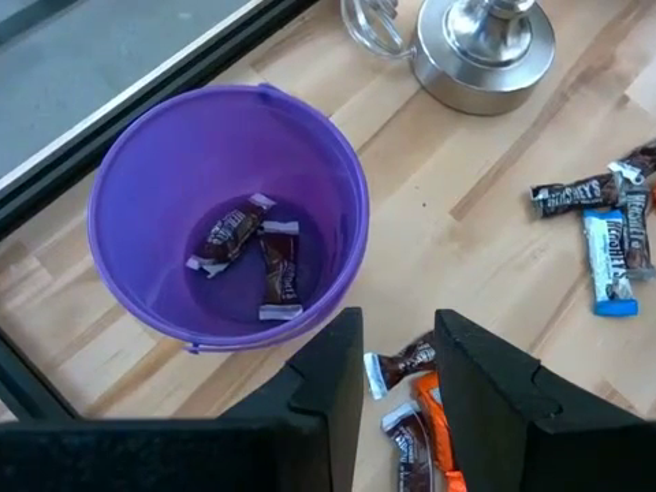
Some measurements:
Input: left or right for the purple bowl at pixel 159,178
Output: left
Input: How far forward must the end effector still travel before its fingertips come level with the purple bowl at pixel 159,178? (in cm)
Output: 17.7 centimeters
